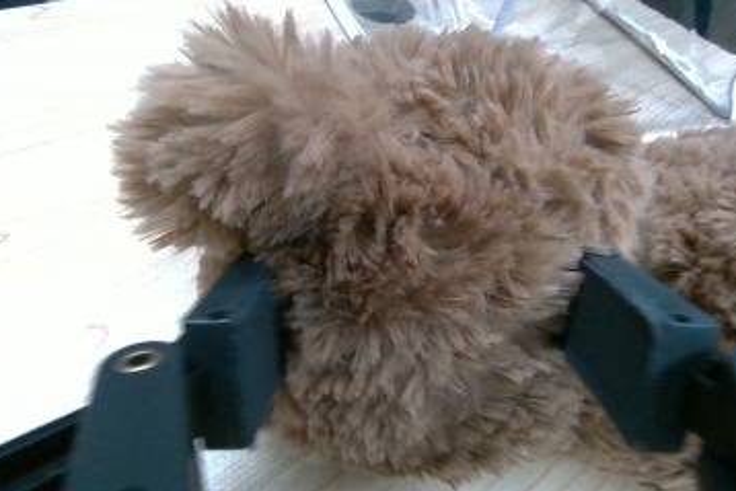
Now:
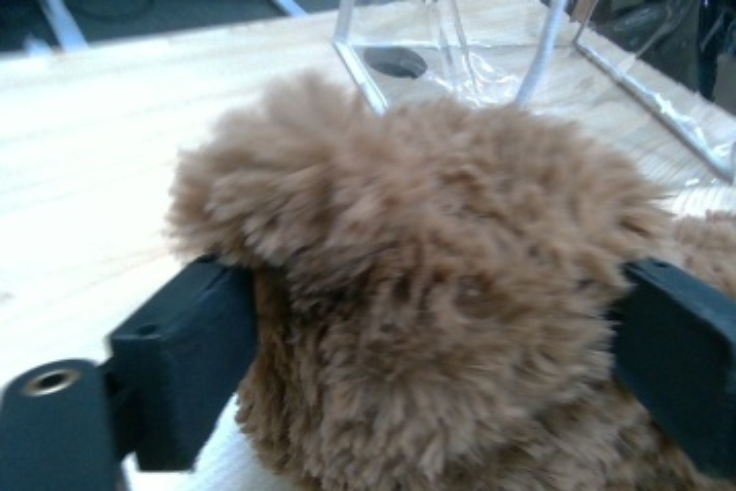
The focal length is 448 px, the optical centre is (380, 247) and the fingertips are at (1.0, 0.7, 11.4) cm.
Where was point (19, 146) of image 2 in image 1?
[7, 94]
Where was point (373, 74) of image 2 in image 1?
[360, 22]
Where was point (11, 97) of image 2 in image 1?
out of view
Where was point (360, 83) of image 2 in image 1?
[348, 30]
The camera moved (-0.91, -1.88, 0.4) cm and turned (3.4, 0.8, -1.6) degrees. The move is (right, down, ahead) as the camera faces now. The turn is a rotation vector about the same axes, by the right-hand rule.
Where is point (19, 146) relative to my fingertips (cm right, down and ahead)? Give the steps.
Match in image 1: (7, 94)
Lens distortion: small
Corrected for the turn = (7, 94) rotated by (-3.4, -0.8, 1.6) degrees = (8, 111)
Disparity in y = 111 - 146 = -35 px
Pixels from centre = 111 - 247 = -136 px
Depth = (focal length * move down - pixels from centre * move ahead) / disparity = (448 * (-1.88) - (-136) * 0.4) / (-35) = (-842.24 - (-54.4)) / (-35) = -787.84 / (-35) = 22.5 cm
Right of the camera ~ -18.4 cm
Down from the camera ~ -5.1 cm
From the fingertips = (right, down, depth) - fingertips = (-18.4, -5.1, 22.5) - (1.0, 0.7, 11.4) = (-19.4, -5.8, 11.1) cm
Is that point where the fingertips would close? no
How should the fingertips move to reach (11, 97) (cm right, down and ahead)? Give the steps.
Match in image 1: out of view, so can't triangulate
Depth by eye ~ 24.5 cm
Right of the camera ~ -20.4 cm
Down from the camera ~ -8.3 cm
From the fingertips = (right, down, depth) - fingertips = (-20.4, -8.3, 24.5) - (1.0, 0.7, 11.4) = (-21.4, -9.0, 13.1) cm
Is that point where the fingertips would close? no
